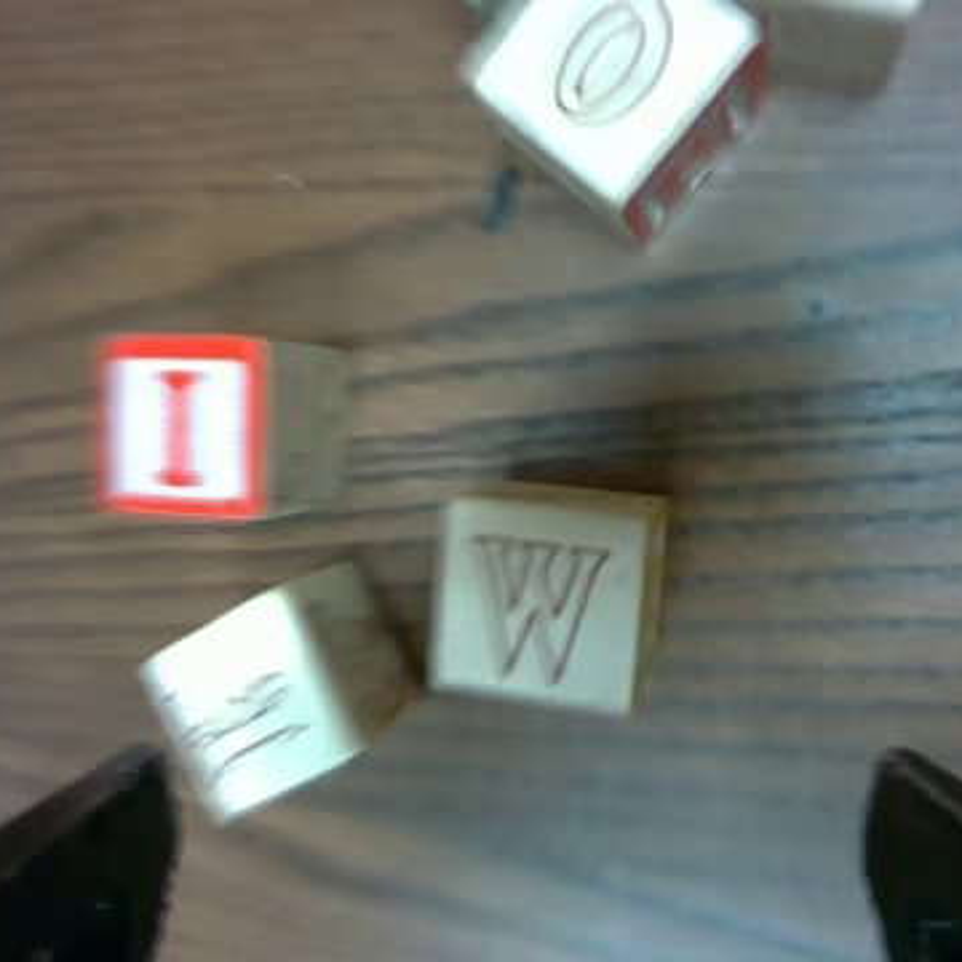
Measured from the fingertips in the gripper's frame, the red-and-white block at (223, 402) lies 4.7 centimetres to the left, 2.5 centimetres up and 5.9 centimetres forward.
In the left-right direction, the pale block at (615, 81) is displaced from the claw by 1.4 centimetres to the right.
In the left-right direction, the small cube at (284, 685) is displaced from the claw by 3.7 centimetres to the left.
